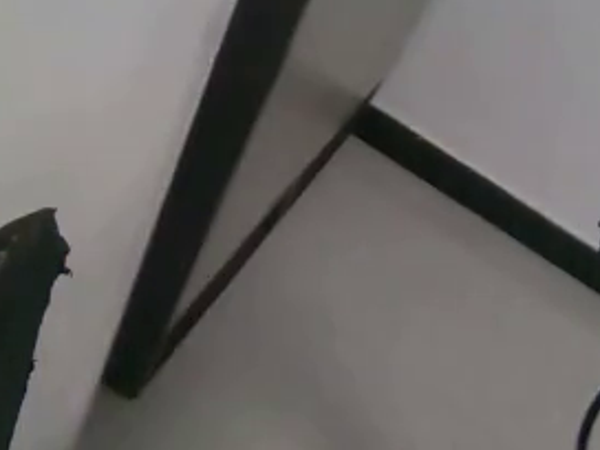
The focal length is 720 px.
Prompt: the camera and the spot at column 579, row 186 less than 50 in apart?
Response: yes

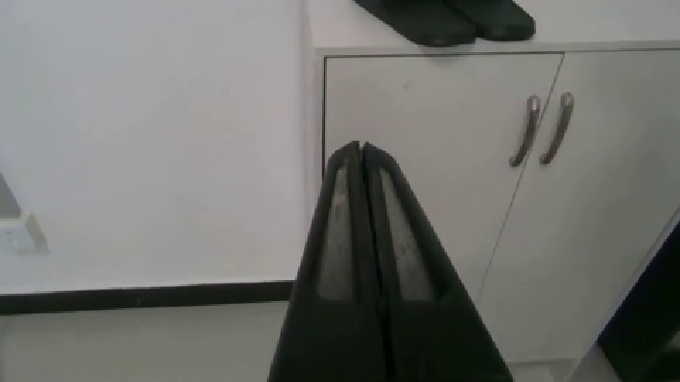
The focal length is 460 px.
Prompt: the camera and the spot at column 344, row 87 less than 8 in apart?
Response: no

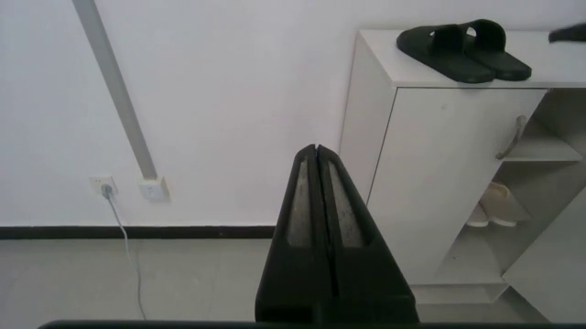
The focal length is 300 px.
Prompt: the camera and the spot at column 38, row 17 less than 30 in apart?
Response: yes

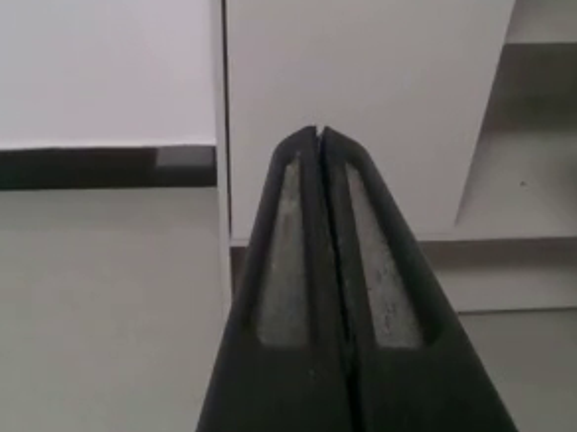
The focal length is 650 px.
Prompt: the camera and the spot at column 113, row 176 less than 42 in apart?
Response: yes

